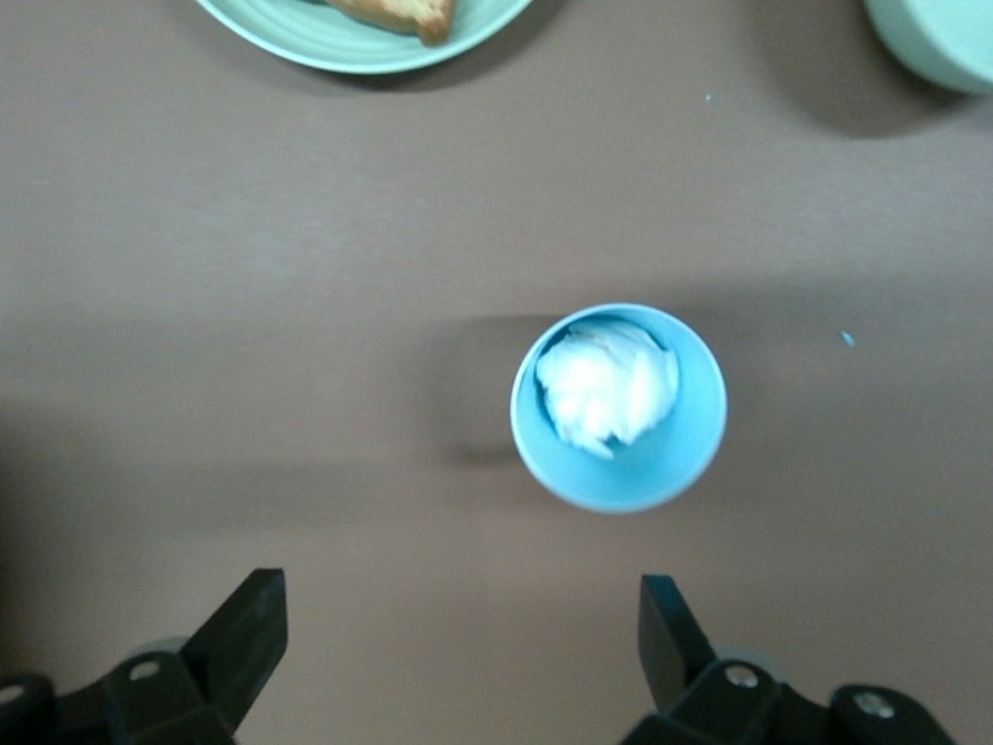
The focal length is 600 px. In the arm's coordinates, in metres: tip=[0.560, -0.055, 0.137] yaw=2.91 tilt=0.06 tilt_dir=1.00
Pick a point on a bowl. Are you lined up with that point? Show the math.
Bowl: at (653, 469)
Where the gripper would land: (487, 460)
Error right in the image ≈ 0.070 m
Error up in the image ≈ 0.012 m
Image right, in the arm's axes = (cos(yaw), sin(yaw)) = (cos(2.91), sin(2.91)) = (-0.973, 0.230)
Image up, in the arm's axes = (-sin(yaw), cos(yaw)) = (-0.230, -0.973)
Move = error right * image right + error up * image up = 0.070 * (-0.973, 0.230) + 0.012 * (-0.230, -0.973) = (-0.071, 0.004) m
Target = tip + move = (0.560, -0.055) + (-0.071, 0.004) = (0.489, -0.051) m
Distance to move = sqrt((-0.071)^2 + 0.004^2) = 0.071 m
Lined up (within 0.02 m)? 0.071 >= 0.02, so no
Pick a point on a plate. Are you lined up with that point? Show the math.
Plate: at (307, 31)
Where the gripper would land: (487, 460)
Error right in the image ≈ -0.074 m
Error up in the image ≈ 0.200 m
Image right, in the arm's axes = (cos(yaw), sin(yaw)) = (cos(2.91), sin(2.91)) = (-0.973, 0.230)
Image up, in the arm's axes = (-sin(yaw), cos(yaw)) = (-0.230, -0.973)
Move = error right * image right + error up * image up = -0.074 * (-0.973, 0.230) + 0.200 * (-0.230, -0.973) = (0.026, -0.212) m
Target = tip + move = (0.560, -0.055) + (0.026, -0.212) = (0.586, -0.267) m
Distance to move = sqrt(0.026^2 + (-0.212)^2) = 0.214 m
Lined up (within 0.02 m)? 0.214 >= 0.02, so no
